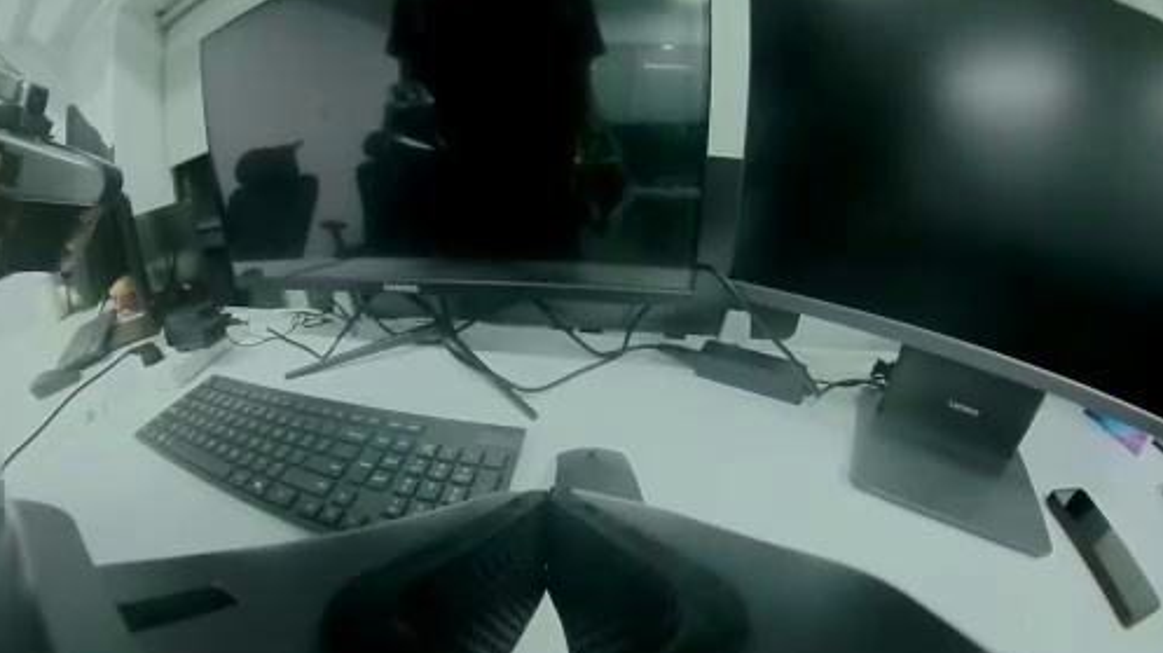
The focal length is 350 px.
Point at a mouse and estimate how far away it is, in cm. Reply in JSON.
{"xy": [590, 469], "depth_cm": 25.1}
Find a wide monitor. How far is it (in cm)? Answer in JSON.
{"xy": [483, 104], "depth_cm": 29.0}
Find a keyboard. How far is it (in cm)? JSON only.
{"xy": [326, 464], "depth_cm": 24.7}
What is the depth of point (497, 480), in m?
0.245
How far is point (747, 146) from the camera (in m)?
0.277
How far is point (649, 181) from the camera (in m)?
0.297
